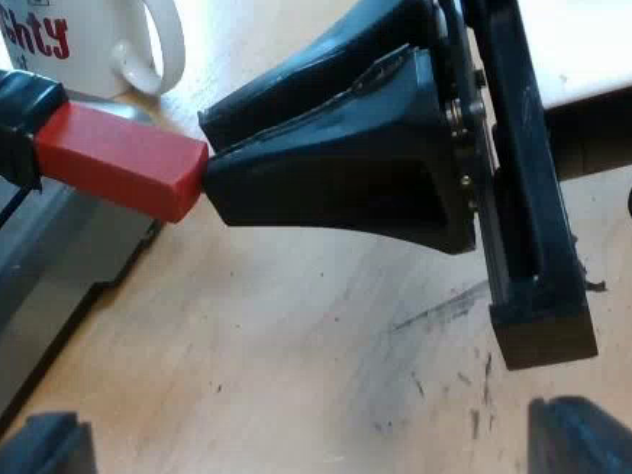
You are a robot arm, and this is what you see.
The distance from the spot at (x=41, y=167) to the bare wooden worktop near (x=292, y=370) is 162 mm.
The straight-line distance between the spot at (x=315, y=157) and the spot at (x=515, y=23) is 57 mm.
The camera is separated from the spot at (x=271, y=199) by 240 mm.
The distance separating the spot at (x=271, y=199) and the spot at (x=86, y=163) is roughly 54 mm.
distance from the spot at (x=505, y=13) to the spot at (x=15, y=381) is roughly 235 mm
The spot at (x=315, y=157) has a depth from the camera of 225 mm.
